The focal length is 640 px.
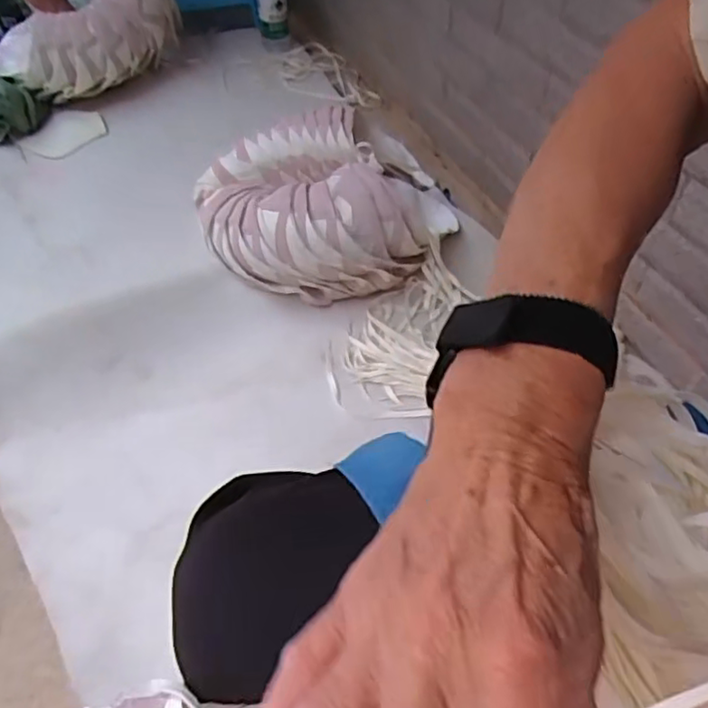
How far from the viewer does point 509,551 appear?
0.603 feet

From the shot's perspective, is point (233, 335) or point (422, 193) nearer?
point (233, 335)

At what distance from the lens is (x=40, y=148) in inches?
51.68

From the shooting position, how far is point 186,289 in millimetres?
938

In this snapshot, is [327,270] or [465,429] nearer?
[465,429]

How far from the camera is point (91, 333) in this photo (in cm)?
88.3

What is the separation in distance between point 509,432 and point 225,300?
0.78 metres

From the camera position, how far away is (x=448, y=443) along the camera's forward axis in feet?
0.72

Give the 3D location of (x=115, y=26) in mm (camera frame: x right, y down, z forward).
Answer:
(-492, -675, 1301)

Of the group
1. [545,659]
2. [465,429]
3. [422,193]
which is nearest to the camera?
[545,659]

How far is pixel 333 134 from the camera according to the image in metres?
1.01

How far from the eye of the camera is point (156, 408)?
871mm

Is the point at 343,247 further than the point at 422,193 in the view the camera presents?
No

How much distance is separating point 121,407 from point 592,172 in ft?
2.43

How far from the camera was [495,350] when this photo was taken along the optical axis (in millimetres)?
228

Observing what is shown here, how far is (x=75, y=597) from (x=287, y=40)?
1.28 metres

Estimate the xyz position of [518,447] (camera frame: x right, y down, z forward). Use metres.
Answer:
(0.053, 0.030, 0.207)

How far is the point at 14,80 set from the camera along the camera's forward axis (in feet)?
4.39

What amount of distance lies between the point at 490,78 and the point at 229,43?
777 mm

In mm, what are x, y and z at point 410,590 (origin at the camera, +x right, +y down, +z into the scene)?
(16, 68, 187)

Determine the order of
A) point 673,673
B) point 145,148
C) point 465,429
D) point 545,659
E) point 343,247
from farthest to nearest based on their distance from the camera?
point 145,148
point 343,247
point 673,673
point 465,429
point 545,659

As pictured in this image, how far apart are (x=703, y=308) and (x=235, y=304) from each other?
61.6 cm

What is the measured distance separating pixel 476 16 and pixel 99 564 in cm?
88.1
